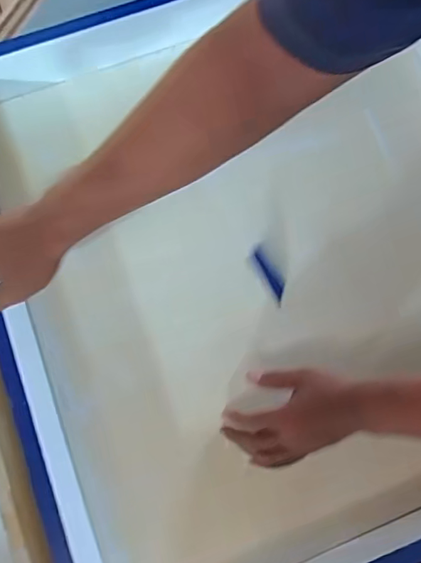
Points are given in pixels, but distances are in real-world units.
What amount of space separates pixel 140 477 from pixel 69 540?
10.0cm

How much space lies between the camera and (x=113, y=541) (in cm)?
60.0

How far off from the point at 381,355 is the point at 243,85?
389 millimetres

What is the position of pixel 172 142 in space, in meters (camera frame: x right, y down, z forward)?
(-0.029, -0.119, 0.425)

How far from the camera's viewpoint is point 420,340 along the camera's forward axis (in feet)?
2.026

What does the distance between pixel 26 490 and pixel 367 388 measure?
15.73 inches

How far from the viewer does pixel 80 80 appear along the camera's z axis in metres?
0.771

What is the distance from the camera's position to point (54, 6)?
3.478 feet

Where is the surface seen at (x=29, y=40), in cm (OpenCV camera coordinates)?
(-23.3, -31.6, 67.2)

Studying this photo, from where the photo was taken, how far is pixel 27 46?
0.678m

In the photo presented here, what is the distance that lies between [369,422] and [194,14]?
59.9cm

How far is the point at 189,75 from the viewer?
0.396 m

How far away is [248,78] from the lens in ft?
1.298

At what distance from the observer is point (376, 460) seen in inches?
23.83

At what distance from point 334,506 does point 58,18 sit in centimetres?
107.8

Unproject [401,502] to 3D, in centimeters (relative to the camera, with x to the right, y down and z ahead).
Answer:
(24.2, 27.5, 58.9)

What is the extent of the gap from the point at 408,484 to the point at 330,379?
183 millimetres

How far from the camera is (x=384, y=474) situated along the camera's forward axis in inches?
23.66
